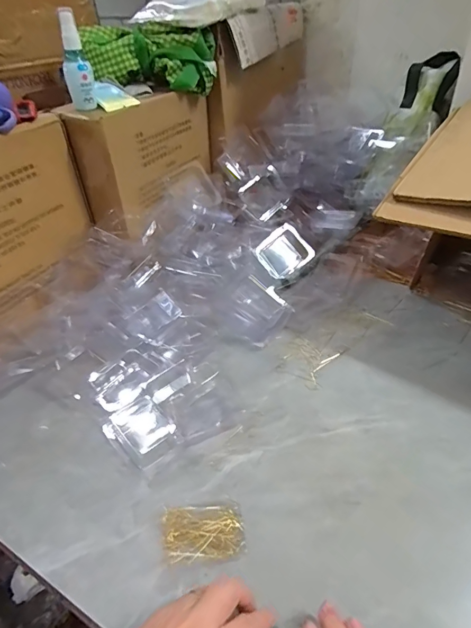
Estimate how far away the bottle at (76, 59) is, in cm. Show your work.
Edge pixels: (62, 7), (88, 111)
True size ~ 15.2 cm
Size in pixels = sqrt((88 - 62)**2 + (111 - 7)**2) = 107 px
Focal length ~ 410 px
Distance from the camera = focal length * true size / size in pixels = 410 * 15.2 / 107 = 58.2 cm
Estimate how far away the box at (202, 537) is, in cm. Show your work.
Edge pixels: (161, 534), (244, 534)
True size ~ 7.7 cm
Size in pixels = 244 - 161 = 83 px
Distance from the camera = focal length * true size / size in pixels = 410 * 7.7 / 83 = 38.0 cm
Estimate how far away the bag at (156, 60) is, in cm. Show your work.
Edge pixels: (83, 53), (215, 60)
True size ~ 22.2 cm
Size in pixels = sqrt((215 - 83)**2 + (60 - 53)**2) = 132 px
Distance from the camera = focal length * true size / size in pixels = 410 * 22.2 / 132 = 69.0 cm
